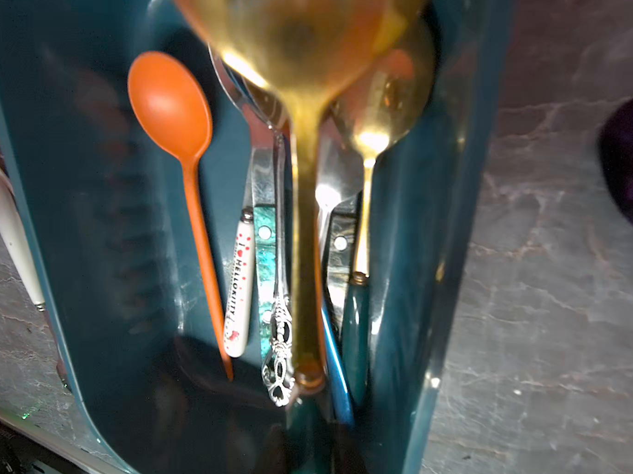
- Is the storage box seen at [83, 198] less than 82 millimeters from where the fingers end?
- no
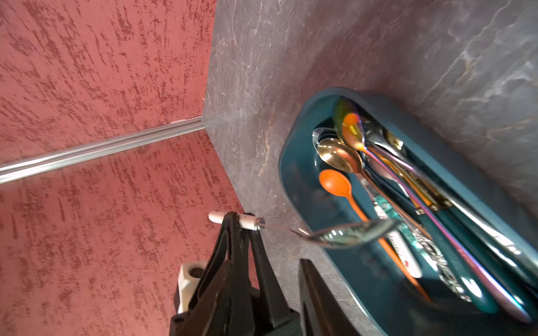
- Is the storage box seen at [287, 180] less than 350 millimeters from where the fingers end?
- yes
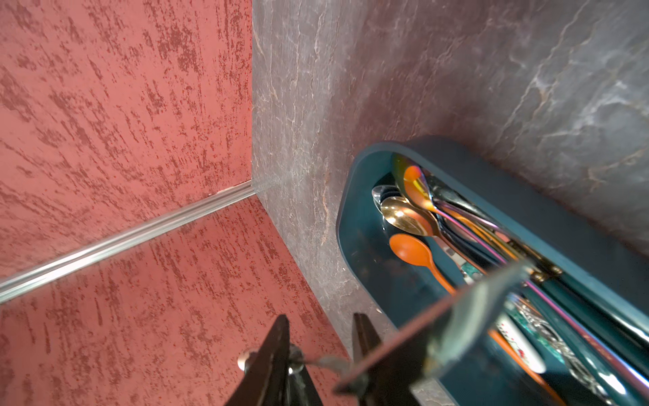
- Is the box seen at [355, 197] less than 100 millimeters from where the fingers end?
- no
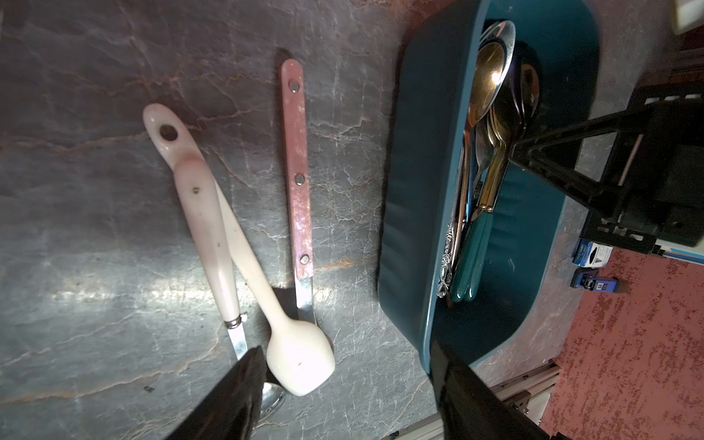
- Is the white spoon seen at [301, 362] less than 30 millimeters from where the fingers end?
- no
